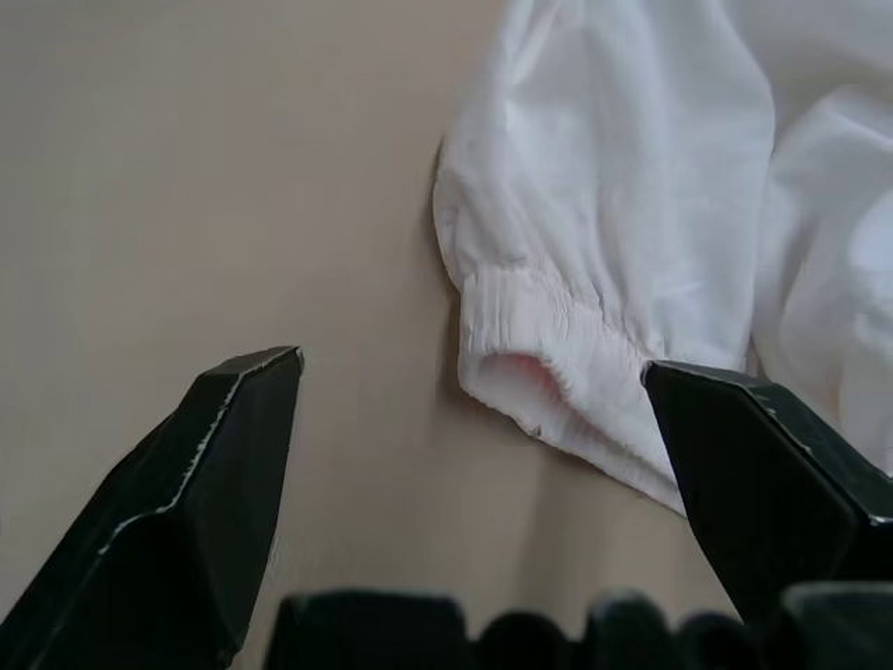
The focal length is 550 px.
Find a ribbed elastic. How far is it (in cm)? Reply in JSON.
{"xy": [540, 356], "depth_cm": 12.4}
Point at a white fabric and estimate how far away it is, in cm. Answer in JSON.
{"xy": [664, 187], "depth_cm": 14.9}
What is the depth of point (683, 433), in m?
0.086
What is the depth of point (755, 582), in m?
0.070
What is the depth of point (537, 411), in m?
0.130
